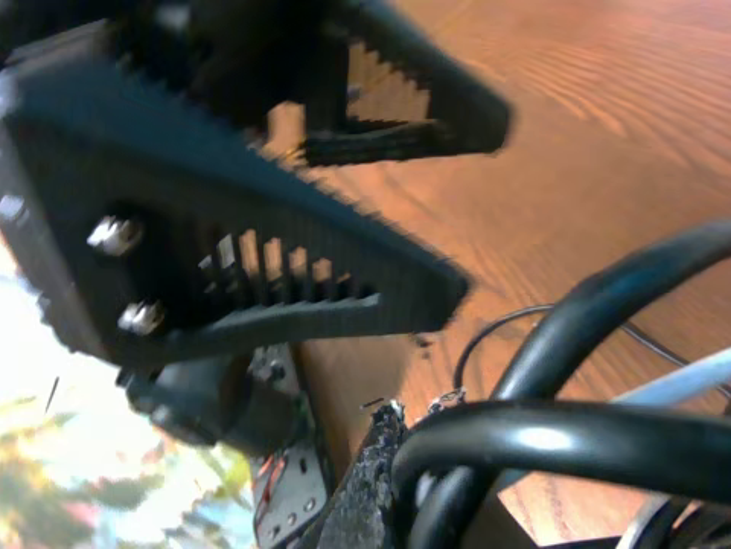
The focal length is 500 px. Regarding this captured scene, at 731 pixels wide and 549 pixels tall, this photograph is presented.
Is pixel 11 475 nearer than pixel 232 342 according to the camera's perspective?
No

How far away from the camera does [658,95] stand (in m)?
0.447

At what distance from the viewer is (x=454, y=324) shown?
436 millimetres

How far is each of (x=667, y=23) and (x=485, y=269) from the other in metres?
0.342

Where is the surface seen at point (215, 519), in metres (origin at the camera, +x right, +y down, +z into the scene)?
(-0.414, 0.680, 1.406)

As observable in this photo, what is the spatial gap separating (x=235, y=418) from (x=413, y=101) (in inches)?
11.92

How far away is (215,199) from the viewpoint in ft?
0.275

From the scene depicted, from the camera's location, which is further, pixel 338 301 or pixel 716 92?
pixel 716 92

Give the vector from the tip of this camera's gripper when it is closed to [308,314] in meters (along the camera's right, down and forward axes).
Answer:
(-0.019, -0.026, 0.009)

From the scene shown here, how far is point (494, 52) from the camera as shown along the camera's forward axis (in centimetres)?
68.5

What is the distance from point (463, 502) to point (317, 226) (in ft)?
0.163

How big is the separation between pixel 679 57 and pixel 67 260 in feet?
1.836

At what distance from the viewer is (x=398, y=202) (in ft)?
1.987

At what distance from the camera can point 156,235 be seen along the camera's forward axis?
0.311 feet

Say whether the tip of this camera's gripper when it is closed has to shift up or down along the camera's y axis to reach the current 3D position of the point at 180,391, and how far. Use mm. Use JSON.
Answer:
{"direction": "down", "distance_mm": 45}

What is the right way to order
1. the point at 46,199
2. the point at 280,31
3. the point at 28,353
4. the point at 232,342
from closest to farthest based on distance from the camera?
the point at 46,199, the point at 232,342, the point at 280,31, the point at 28,353

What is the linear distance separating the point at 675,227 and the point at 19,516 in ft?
4.793

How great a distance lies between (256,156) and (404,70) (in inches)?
3.44

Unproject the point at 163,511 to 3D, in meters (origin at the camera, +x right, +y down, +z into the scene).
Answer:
(-0.526, 0.621, 1.334)

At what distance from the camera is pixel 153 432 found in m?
1.191

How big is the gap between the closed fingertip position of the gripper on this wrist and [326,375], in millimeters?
413

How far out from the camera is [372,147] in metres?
0.177

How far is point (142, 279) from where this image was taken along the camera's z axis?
0.100 m

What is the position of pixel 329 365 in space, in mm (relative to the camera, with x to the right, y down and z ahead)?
(-35, 92, 506)

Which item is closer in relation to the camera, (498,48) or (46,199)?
(46,199)

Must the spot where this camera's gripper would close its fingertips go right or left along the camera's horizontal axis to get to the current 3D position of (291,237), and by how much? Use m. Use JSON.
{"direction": "left", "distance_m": 0.020}

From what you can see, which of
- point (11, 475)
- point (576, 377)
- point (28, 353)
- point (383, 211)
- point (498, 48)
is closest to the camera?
point (576, 377)
